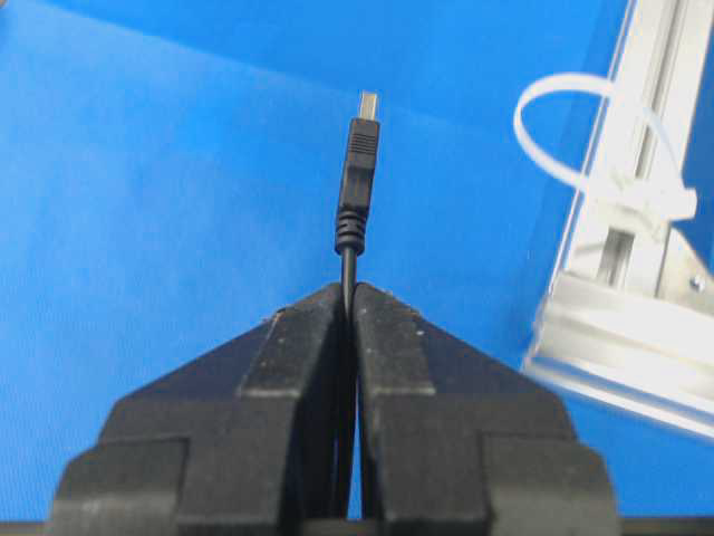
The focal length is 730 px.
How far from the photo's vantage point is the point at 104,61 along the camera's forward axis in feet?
0.97

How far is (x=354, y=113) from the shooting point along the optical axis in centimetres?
28.5

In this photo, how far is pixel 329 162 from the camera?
0.28 m

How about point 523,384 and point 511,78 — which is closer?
point 523,384

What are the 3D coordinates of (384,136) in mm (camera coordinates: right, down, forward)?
(12, -55, 280)

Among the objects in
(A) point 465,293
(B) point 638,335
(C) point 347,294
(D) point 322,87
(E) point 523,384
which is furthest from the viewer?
(D) point 322,87

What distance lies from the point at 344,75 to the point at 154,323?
0.13 m

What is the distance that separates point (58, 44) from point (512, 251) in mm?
204

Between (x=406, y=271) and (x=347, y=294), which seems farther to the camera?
(x=406, y=271)

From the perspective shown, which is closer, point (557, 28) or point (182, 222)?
point (182, 222)

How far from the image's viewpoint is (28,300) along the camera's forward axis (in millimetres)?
252

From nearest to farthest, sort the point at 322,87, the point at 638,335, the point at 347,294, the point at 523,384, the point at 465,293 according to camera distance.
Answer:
the point at 523,384 < the point at 347,294 < the point at 638,335 < the point at 465,293 < the point at 322,87

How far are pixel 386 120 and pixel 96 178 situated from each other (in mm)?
113

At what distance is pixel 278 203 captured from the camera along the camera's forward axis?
10.54 inches

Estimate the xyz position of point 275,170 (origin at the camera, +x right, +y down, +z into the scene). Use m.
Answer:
(-0.029, -0.041, 0.274)

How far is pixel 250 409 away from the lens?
76 millimetres

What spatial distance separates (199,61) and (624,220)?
0.586 feet

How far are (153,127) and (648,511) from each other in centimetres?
22.1

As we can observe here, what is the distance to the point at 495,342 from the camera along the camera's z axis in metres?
0.24

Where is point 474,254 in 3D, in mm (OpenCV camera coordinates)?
(43, -9, 257)

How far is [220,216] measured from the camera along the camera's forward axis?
0.872 feet

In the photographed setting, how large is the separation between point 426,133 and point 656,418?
13.2 cm

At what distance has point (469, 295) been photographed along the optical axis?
251 mm
